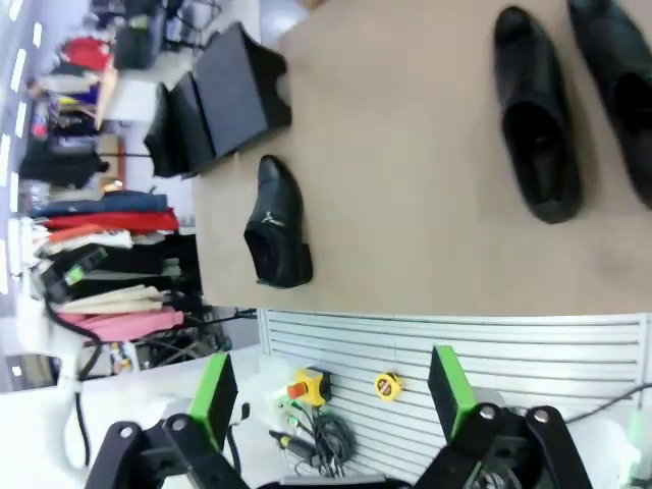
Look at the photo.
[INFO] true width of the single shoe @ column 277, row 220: 10.8 cm.
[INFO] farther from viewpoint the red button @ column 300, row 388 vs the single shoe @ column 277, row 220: The red button.
